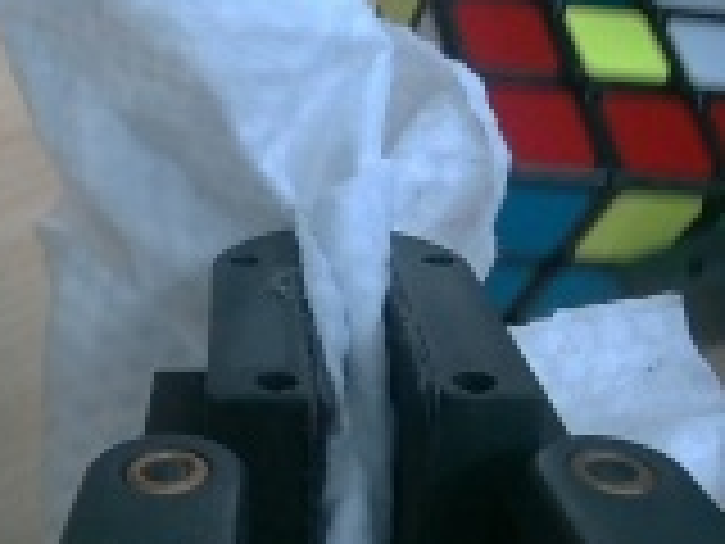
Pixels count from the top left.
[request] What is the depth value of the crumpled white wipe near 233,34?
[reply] ~0.094 metres
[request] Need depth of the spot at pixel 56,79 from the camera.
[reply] ~0.101 metres
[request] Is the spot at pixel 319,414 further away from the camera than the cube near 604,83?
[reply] no
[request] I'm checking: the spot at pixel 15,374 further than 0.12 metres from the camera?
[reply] yes
